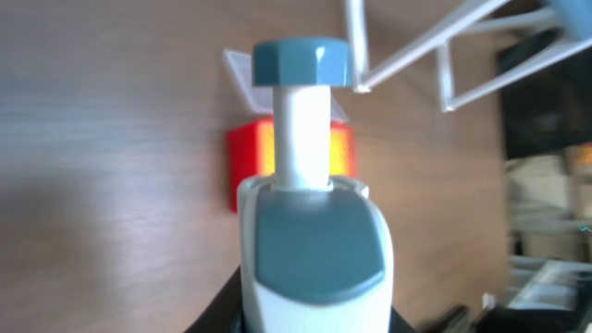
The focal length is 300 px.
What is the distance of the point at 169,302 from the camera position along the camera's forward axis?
257 millimetres

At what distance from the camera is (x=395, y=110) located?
55.9 centimetres

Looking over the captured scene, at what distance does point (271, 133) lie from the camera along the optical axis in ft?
0.93

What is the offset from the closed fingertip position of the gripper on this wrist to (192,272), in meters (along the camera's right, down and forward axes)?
(-0.089, 0.060, 0.178)

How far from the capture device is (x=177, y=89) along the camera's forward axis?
0.28 metres

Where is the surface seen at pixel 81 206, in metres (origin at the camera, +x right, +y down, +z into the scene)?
(-0.156, 0.029, 0.223)

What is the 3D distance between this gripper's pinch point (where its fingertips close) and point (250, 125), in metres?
0.20

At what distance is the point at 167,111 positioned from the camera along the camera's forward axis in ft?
0.90

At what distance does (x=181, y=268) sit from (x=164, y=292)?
23 mm

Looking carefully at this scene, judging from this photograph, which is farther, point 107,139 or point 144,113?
point 144,113

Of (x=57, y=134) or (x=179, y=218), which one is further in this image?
(x=179, y=218)

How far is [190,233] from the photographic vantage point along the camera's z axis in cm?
27.7

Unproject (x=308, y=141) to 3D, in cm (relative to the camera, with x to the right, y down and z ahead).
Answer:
(0.5, -0.7, 8.0)

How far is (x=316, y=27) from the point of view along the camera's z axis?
0.43 meters

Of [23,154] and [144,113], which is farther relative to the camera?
[144,113]

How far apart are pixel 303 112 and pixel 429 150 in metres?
0.64

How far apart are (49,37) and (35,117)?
0.06 metres

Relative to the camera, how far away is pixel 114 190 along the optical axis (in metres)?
0.24

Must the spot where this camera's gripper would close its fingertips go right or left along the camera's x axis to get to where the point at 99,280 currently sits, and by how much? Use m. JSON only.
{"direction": "left", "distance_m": 0.144}

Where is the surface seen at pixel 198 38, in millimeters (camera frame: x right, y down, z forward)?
(-93, -131, 302)

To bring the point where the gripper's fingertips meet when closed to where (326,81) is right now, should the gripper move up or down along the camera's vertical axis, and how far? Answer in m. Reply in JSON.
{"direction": "up", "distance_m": 0.057}

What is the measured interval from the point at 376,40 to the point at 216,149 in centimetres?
39.1

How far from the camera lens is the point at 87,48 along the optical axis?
9.28 inches

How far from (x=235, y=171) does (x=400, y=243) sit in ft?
1.16

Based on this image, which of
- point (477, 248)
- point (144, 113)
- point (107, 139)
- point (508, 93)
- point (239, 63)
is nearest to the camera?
point (107, 139)

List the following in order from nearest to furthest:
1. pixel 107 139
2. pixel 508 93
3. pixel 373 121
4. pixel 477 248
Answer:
pixel 107 139
pixel 373 121
pixel 477 248
pixel 508 93

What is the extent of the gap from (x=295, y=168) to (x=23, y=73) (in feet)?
0.78
